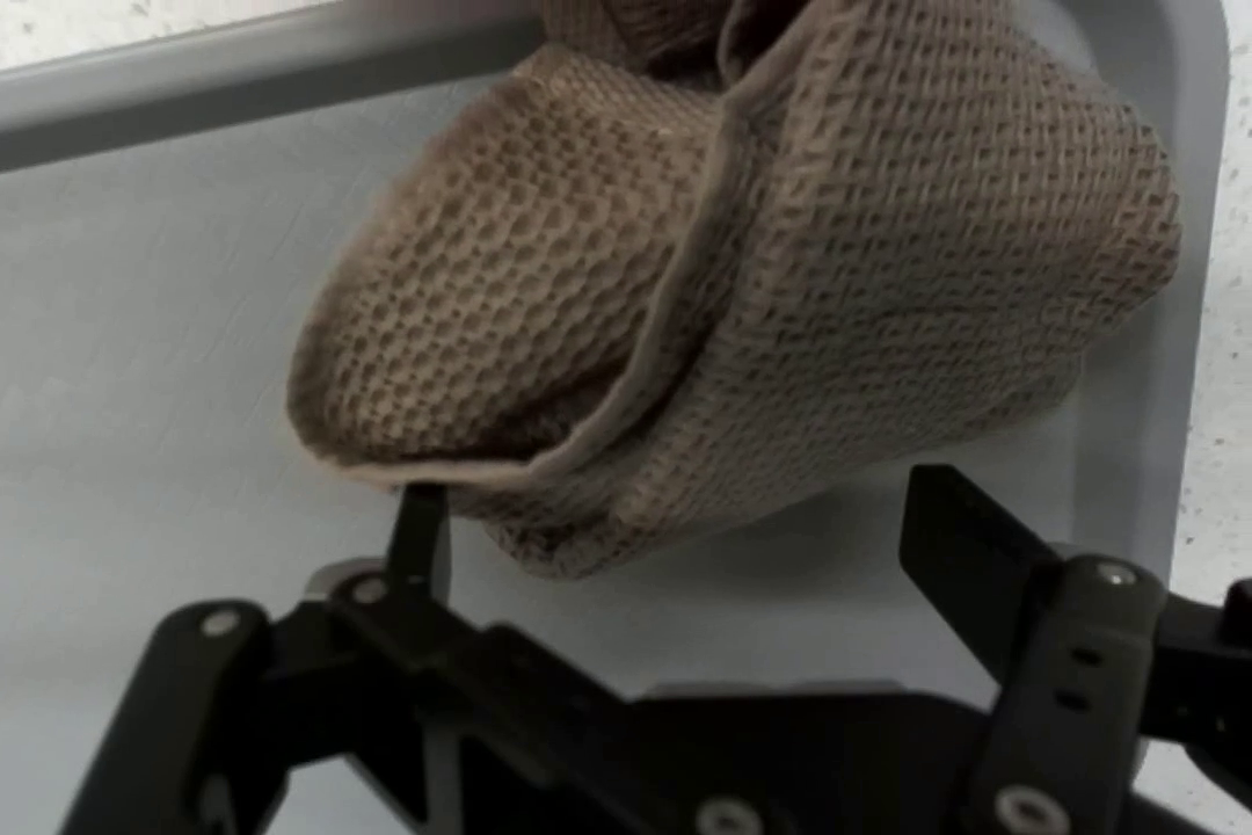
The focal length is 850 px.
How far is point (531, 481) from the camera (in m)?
0.155
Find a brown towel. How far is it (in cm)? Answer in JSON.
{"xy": [765, 247], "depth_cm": 13.2}
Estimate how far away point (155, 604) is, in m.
0.247
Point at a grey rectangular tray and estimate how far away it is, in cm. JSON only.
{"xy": [59, 227], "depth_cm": 20.7}
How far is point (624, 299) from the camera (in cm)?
14.4
